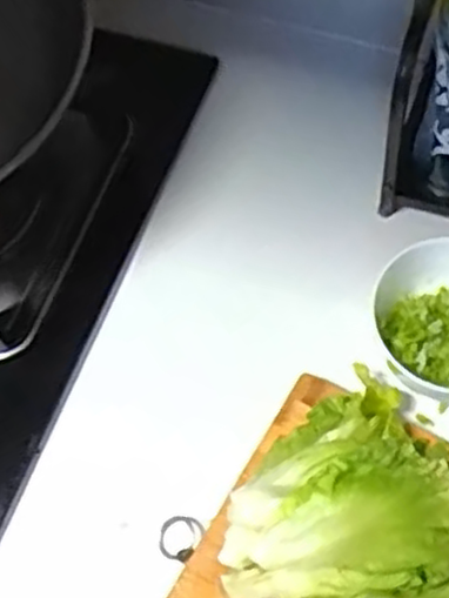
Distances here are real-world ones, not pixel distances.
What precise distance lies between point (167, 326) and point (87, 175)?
0.430ft

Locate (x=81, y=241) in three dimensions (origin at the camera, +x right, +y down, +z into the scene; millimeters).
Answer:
(-106, -43, 661)

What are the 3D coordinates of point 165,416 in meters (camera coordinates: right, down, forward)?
(-0.048, 0.097, 0.711)

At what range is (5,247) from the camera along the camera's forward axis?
66.2 cm

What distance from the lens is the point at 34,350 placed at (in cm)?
63.1

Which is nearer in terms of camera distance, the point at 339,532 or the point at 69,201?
the point at 339,532

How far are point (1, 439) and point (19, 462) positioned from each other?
0.02 metres

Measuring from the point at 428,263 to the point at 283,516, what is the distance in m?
0.21

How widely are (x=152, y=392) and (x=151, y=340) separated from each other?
0.04 m

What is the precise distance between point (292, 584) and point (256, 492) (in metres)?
0.06

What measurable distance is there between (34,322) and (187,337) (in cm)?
13.1

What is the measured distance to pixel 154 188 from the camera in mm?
690

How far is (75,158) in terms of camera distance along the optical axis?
661 millimetres

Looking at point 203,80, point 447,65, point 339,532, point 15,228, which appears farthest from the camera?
point 203,80

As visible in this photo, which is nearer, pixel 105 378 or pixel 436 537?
pixel 436 537

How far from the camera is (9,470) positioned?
0.59 metres

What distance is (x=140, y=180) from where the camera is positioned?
0.69m

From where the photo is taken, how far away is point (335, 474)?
50.9 cm

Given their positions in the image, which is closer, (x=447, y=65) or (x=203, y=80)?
(x=447, y=65)

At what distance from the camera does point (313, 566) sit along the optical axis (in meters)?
0.49

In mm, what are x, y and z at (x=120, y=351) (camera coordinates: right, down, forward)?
(-79, 41, 671)

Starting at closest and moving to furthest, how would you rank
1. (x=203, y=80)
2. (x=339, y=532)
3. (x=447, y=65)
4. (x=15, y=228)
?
1. (x=339, y=532)
2. (x=447, y=65)
3. (x=15, y=228)
4. (x=203, y=80)

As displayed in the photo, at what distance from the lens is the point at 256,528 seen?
505 mm
